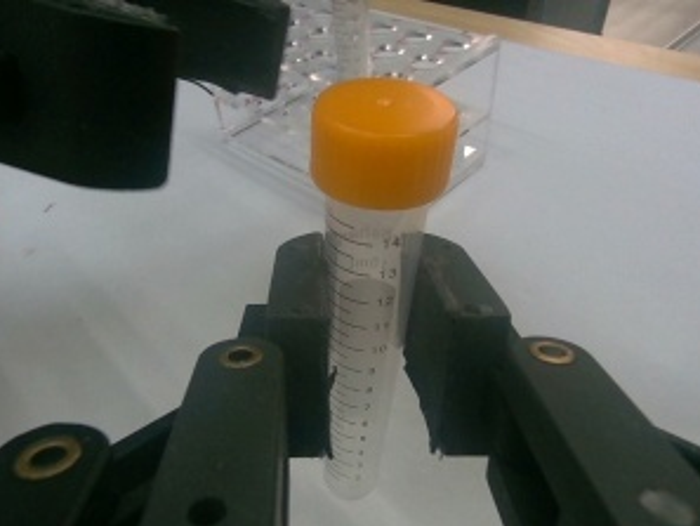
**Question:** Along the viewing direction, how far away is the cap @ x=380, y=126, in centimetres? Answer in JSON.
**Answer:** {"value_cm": 6.1}

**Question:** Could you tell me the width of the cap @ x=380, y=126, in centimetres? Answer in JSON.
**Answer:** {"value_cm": 1.8}

